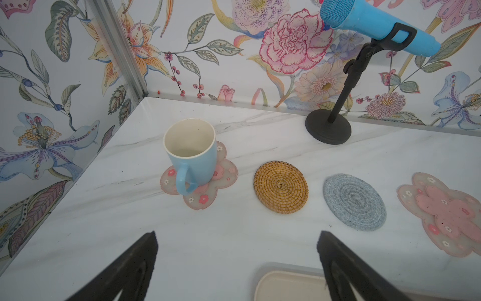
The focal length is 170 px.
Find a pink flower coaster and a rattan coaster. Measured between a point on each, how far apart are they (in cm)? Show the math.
Pink flower coaster: at (201, 199), depth ≈ 31.8 cm
Rattan coaster: at (281, 189), depth ≈ 33.0 cm
Gap across the image ≈ 15.5 cm
Depth gap = 33.0 − 31.8 = 1.2 cm
Distance = √(gap across the image² + depth gap²) = √(15.5² + 1.2²) = 15.5 cm
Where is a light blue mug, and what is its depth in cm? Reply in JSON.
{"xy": [189, 138], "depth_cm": 31.7}
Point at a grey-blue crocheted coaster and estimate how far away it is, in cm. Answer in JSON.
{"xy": [354, 202], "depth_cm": 31.9}
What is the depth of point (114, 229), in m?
0.282
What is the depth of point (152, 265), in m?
0.092
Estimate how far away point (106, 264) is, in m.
0.253
